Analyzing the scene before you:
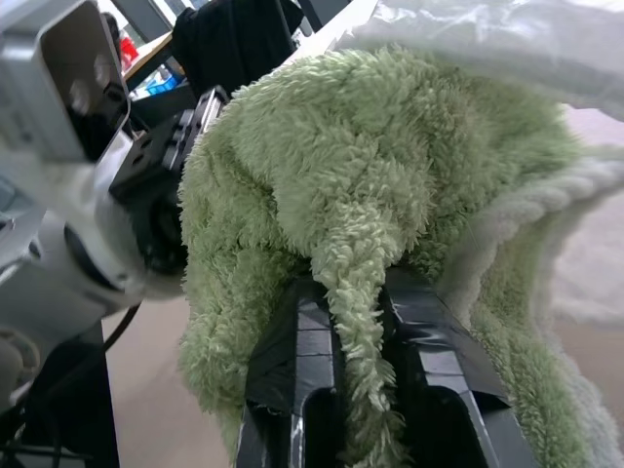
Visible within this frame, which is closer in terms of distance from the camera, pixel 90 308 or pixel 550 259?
pixel 550 259

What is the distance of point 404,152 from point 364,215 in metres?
0.02

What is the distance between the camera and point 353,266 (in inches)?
2.67

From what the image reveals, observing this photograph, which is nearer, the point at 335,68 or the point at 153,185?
the point at 335,68

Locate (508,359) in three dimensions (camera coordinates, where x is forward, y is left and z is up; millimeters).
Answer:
(85, -45, -28)

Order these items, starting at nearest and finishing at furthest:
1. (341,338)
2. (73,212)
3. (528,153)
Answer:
(341,338) < (528,153) < (73,212)

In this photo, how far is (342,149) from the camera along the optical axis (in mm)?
76

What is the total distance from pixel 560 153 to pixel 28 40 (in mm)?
129

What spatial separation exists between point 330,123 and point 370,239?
0.03 m

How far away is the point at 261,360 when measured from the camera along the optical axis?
0.06 m

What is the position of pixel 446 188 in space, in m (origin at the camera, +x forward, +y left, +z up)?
(0.083, -0.030, 0.010)

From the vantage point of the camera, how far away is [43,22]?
0.10 m

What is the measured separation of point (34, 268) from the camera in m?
0.15

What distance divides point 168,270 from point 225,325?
0.08 metres

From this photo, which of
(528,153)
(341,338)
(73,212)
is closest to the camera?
(341,338)

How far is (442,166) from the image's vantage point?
0.268 ft

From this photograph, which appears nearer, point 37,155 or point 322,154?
point 322,154

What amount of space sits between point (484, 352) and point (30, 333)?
189 mm

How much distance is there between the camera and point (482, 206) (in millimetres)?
84

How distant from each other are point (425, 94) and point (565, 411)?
0.07m

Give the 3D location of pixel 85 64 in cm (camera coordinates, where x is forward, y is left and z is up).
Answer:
(11.1, 6.5, 5.0)

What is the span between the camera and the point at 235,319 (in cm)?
8.3

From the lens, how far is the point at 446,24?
0.279 ft
